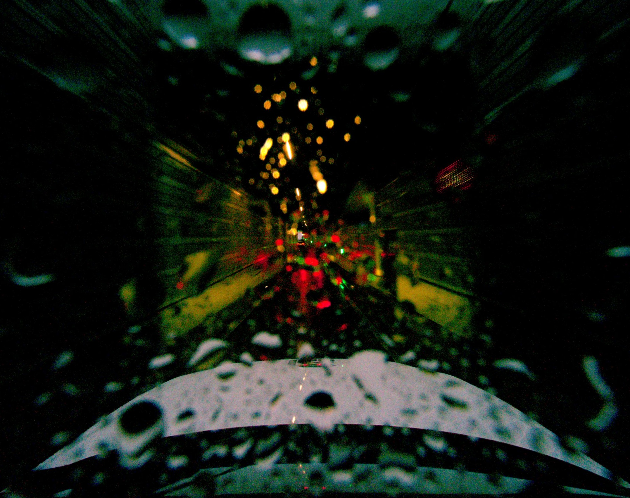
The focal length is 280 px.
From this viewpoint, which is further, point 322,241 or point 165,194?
point 322,241

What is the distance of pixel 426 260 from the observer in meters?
6.16

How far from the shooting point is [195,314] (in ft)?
18.5

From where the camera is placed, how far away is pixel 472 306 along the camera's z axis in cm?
448

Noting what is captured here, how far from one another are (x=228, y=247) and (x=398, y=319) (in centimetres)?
499

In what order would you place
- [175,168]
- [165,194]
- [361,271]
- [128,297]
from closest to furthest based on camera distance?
[128,297], [165,194], [175,168], [361,271]

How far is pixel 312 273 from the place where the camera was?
909 inches

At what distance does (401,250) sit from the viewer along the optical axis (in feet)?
25.1

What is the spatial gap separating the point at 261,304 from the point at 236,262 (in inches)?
69.0

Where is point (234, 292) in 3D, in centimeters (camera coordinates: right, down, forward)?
(-245, 132, 855)

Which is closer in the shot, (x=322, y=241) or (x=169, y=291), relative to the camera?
(x=169, y=291)

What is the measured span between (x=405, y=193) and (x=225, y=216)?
493cm

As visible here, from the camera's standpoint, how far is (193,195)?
5844 millimetres

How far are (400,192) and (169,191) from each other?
5664 mm

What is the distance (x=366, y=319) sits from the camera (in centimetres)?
626

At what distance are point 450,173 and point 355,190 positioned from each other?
10.5m

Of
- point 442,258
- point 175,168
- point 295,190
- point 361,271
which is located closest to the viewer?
point 175,168

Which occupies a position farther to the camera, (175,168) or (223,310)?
(223,310)

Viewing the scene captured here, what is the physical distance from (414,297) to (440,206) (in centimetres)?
246

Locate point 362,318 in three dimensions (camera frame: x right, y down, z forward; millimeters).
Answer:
(1072, 1566, 6490)

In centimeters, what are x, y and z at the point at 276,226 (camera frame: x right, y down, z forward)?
(-277, -159, 2034)

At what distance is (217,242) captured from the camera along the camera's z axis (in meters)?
7.25

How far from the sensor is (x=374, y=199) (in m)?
10.8
